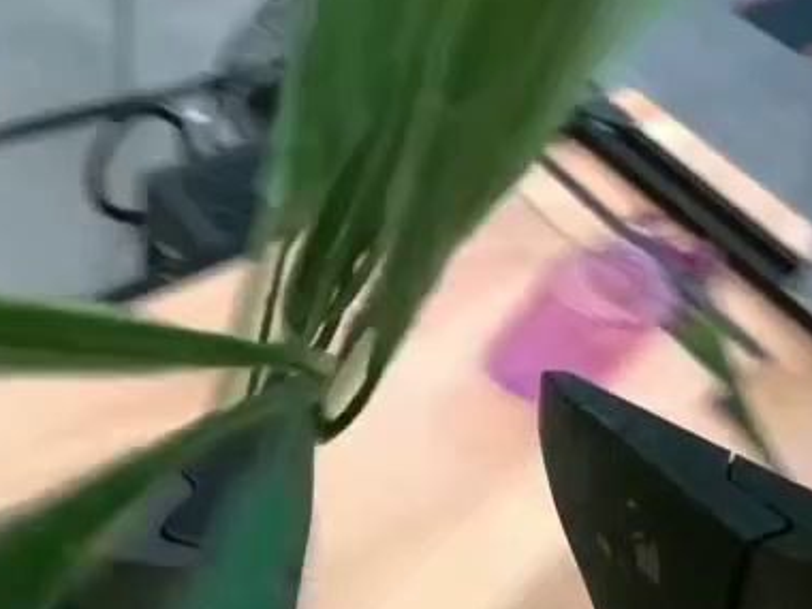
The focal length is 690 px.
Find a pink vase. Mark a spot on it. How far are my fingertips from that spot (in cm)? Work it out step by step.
Where the fingertips would meet: pixel (421, 395), depth ≈ 11.0 cm
Pink vase: pixel (601, 300), depth ≈ 30.8 cm
Forward = object depth − fingertip depth = 30.8 − 11.0 = 19.8 cm
Right of the fingertips ≈ 9.9 cm
Down from the fingertips ≈ -0.8 cm
Total distance = √(forward² + right² + down²) = √(19.8² + 9.9² + (-0.8)²) = 22.2 cm
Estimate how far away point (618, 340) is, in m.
0.313
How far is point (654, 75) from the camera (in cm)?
281.4
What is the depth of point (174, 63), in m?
2.056
